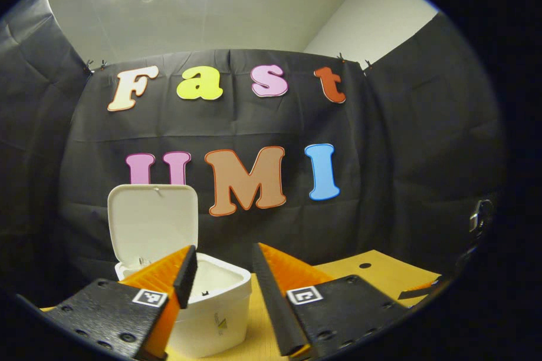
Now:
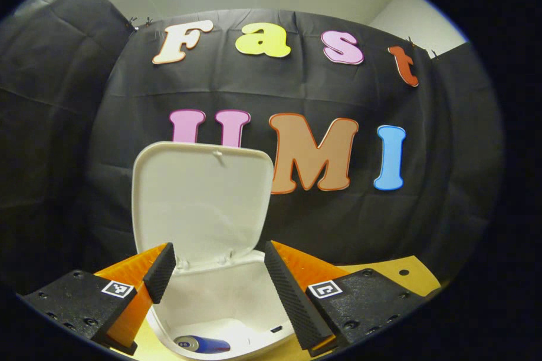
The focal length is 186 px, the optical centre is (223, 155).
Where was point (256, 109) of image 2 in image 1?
[195, 148]
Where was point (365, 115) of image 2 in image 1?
[291, 139]
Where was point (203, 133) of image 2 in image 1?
[154, 173]
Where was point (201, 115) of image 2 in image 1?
[151, 157]
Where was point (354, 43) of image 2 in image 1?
[280, 74]
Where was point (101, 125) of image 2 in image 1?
[68, 168]
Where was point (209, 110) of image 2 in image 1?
[157, 153]
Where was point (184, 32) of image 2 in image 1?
[133, 78]
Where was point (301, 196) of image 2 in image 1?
[242, 216]
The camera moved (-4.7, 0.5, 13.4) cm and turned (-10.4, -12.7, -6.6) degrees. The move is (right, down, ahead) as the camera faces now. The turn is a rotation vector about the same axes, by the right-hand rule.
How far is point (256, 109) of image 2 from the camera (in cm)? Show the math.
In image 1: (195, 148)
Lens distortion: too large to triangulate
Depth by eye ~ 60.3 cm
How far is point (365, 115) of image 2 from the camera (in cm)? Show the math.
In image 1: (291, 139)
Lens distortion: too large to triangulate
Depth by eye ~ 50.4 cm
